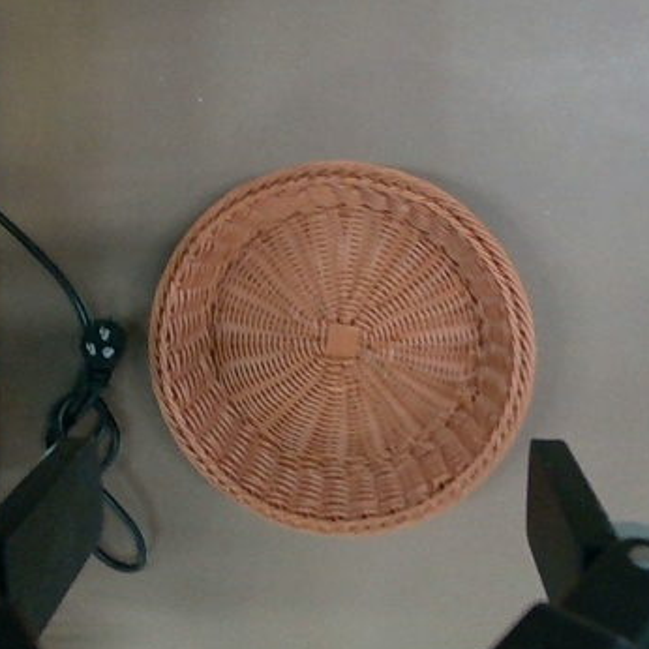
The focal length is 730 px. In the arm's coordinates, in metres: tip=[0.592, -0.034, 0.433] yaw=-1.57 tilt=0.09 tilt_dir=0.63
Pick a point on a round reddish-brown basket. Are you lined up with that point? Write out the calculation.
Round reddish-brown basket: pixel (342, 342)
Spot straight below the gripper: (383, 231)
Offset right in the picture ≈ -0.035 m
Offset up in the picture ≈ -0.090 m
Picture right, in the arm's axes = (cos(yaw), sin(yaw)) = (cos(-1.57), sin(-1.57)) = (0.001, -1.000)
Picture up, in the arm's axes = (-sin(yaw), cos(yaw)) = (1.000, 0.001)
Move = offset right × picture right + offset up × picture up = -0.035 × (0.001, -1.000) + (-0.090) × (1.000, 0.001) = (-0.090, 0.035) m
New position = tip + move = (0.592, -0.034) + (-0.090, 0.035) = (0.502, 0.001) m
Length of the move = √((-0.090)² + 0.035²) = 0.097 m
Lined up (within 0.02 m)? 0.097 ≥ 0.02, so no
